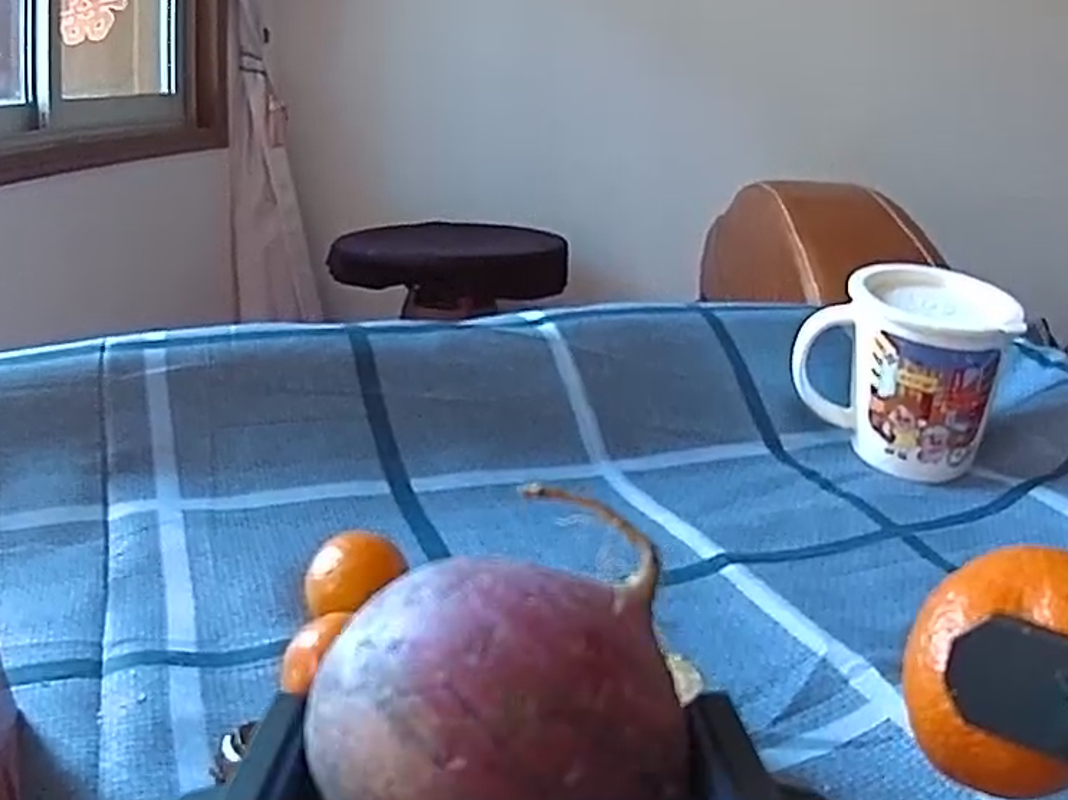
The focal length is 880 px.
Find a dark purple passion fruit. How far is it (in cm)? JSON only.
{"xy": [496, 744], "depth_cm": 8.9}
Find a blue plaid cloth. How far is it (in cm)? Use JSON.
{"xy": [812, 514], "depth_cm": 39.7}
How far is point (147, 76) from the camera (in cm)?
200.7
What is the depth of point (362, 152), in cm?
245.1
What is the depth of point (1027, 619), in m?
0.129
